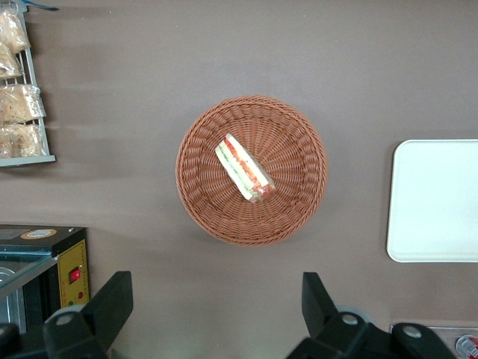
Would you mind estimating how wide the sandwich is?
53 mm
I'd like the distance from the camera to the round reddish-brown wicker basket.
599 mm
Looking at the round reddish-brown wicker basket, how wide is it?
289 mm
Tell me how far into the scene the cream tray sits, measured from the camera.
611 mm
